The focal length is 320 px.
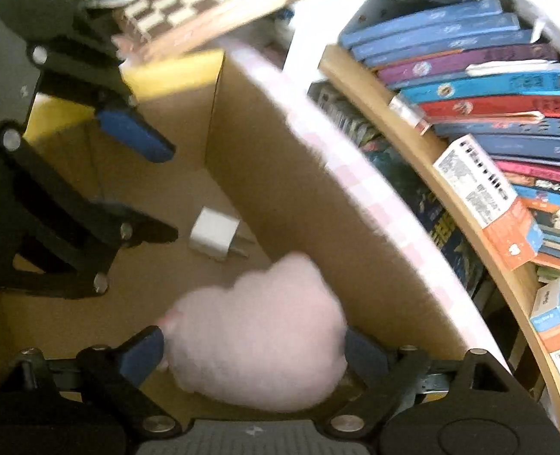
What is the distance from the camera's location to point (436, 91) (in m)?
0.328

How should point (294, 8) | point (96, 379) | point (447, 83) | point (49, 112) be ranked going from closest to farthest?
1. point (96, 379)
2. point (49, 112)
3. point (447, 83)
4. point (294, 8)

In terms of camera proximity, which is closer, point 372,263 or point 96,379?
point 96,379

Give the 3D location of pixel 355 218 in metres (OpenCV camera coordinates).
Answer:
(0.037, -0.005, 0.155)

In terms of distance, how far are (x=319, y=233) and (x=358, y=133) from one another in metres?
0.283

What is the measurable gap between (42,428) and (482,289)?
1.658 ft

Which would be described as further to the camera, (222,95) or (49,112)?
(222,95)

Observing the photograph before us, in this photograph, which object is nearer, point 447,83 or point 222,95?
point 222,95

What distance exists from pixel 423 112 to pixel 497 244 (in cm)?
17.8

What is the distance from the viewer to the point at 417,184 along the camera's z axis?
425mm

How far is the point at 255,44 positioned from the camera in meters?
0.439

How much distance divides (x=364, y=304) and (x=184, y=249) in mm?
138

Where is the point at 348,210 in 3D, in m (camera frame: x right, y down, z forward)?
(0.034, -0.009, 0.158)

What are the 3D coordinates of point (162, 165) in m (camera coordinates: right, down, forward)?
(-0.093, -0.051, 0.243)

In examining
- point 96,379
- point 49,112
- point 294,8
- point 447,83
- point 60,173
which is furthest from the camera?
point 294,8

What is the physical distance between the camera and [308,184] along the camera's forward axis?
0.174m

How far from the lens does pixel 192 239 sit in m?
0.220

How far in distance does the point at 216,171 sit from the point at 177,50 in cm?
19.5

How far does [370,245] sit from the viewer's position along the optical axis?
0.498ft

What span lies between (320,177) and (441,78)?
0.272m

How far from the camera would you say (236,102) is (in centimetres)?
20.0

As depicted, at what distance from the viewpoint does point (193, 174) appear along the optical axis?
271mm

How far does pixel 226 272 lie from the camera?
23.3cm
